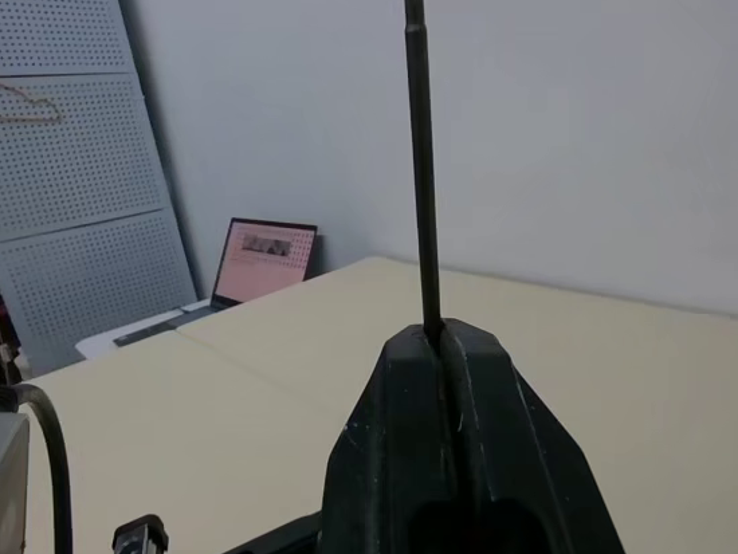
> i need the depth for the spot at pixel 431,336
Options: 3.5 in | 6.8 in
3.5 in
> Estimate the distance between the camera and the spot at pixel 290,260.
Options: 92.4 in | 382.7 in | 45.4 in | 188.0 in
45.4 in
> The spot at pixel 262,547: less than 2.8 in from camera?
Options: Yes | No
No
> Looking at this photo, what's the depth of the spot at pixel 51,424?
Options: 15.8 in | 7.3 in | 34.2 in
7.3 in
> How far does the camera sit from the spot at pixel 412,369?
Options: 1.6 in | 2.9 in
2.9 in
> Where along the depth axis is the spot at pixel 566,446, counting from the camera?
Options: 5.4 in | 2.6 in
2.6 in
